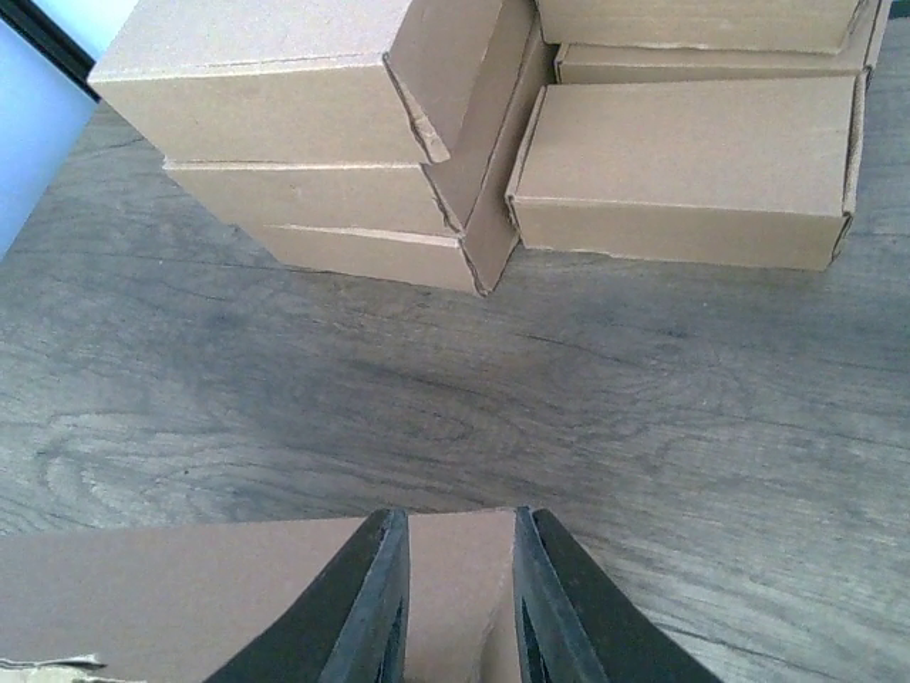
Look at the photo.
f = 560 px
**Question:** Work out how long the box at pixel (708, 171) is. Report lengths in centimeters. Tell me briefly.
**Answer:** My estimate is 18.0 cm.

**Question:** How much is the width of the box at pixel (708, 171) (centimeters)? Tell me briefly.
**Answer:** Probably around 10.5 cm.

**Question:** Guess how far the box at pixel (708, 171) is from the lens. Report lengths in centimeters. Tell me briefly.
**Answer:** Around 30.3 cm.

